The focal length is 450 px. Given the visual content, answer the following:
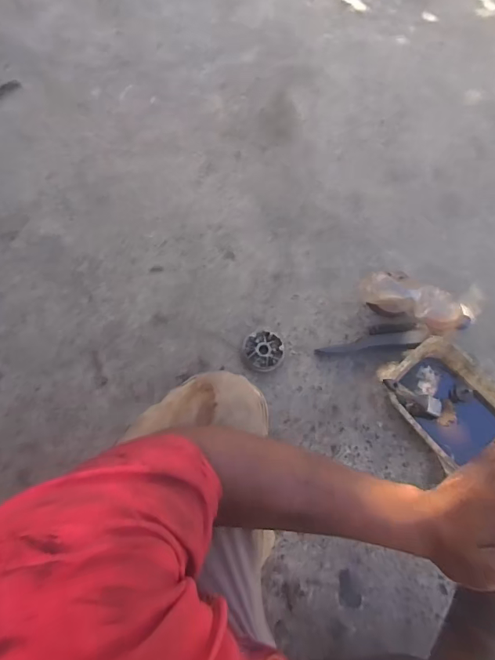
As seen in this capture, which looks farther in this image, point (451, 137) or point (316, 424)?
point (451, 137)

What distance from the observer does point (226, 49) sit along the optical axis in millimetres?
1290

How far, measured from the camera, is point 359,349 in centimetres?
91.6

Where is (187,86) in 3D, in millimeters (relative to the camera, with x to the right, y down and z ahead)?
(-161, -655, 1216)

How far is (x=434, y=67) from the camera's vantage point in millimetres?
1252

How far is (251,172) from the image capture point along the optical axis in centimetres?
111.1

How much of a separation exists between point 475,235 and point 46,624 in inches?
43.78

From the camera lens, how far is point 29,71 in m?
1.197

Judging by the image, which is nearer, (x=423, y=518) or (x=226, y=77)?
(x=423, y=518)

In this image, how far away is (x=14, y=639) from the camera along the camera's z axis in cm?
15.9

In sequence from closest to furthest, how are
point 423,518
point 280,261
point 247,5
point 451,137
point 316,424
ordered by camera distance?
point 423,518, point 316,424, point 280,261, point 451,137, point 247,5

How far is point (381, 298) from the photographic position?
884mm

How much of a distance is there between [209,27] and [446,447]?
1.290 m

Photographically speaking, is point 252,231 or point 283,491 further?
point 252,231

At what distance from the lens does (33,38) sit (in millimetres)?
1234

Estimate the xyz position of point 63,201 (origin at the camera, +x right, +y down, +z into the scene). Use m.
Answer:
(-0.419, -0.291, 1.026)

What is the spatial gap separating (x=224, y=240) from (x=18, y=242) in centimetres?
45.0

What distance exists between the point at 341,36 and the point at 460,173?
0.568m

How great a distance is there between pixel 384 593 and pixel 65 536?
0.760m

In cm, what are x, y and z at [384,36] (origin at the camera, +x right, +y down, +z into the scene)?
(39.3, -84.4, 129.9)

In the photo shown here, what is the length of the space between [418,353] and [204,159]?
2.180 ft

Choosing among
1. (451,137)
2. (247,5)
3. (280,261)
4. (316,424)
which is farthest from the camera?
(247,5)

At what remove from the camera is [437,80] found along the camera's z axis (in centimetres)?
123.4
